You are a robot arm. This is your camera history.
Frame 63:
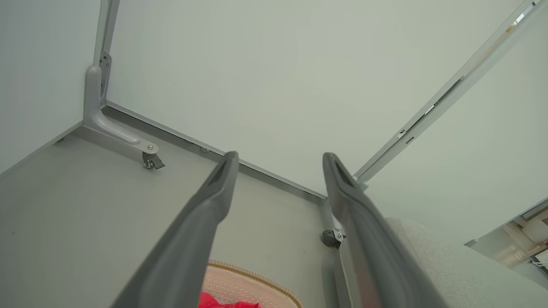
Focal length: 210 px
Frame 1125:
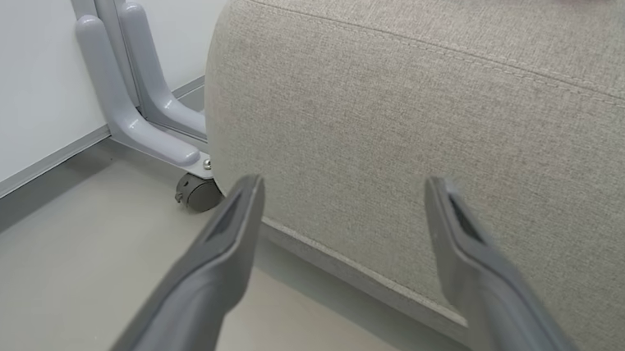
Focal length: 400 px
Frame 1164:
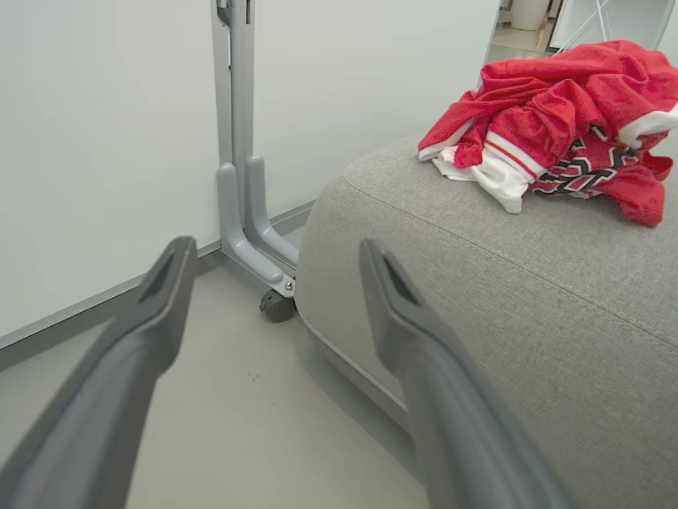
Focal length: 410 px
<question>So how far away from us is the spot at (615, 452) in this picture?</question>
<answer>348 mm</answer>
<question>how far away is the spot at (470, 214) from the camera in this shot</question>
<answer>425 mm</answer>
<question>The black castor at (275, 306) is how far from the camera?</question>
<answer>711 mm</answer>
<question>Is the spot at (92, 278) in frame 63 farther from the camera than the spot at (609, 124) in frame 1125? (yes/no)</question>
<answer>yes</answer>
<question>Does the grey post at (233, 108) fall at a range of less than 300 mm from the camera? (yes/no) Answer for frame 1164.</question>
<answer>no</answer>
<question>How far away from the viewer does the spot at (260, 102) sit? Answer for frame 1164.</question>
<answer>706 mm</answer>
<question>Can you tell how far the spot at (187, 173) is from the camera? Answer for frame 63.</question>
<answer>731 mm</answer>
